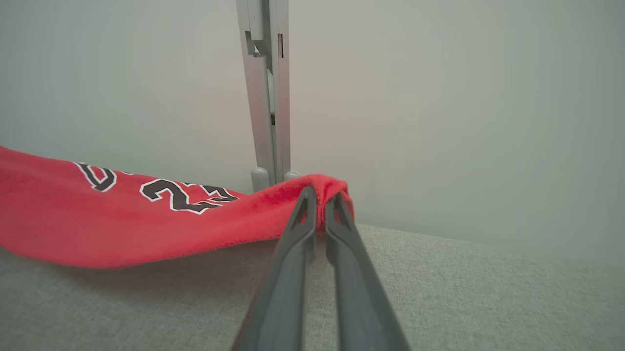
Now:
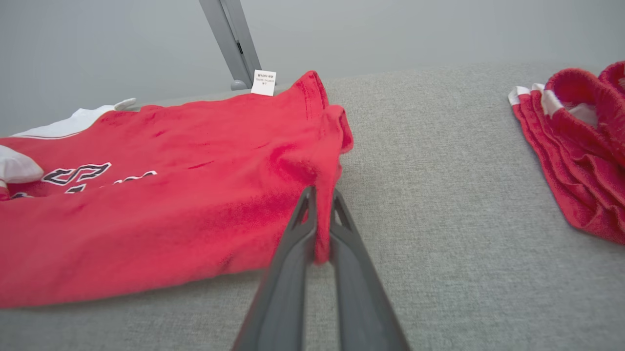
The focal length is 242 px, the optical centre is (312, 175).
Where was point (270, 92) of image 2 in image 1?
hidden
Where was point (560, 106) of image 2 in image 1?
out of view
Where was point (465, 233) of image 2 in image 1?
out of view
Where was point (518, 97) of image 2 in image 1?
out of view
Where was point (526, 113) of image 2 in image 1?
out of view
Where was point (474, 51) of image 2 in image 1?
[525, 213]
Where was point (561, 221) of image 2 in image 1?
out of view
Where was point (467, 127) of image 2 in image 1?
out of view
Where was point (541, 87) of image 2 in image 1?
out of view
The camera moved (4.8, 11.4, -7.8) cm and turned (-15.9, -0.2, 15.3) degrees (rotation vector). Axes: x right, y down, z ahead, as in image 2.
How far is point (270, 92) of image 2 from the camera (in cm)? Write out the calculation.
In image 1: hidden, so can't triangulate
Depth ≈ 28.1 cm
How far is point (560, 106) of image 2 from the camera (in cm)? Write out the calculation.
In image 1: out of view, so can't triangulate
Depth ≈ 17.2 cm
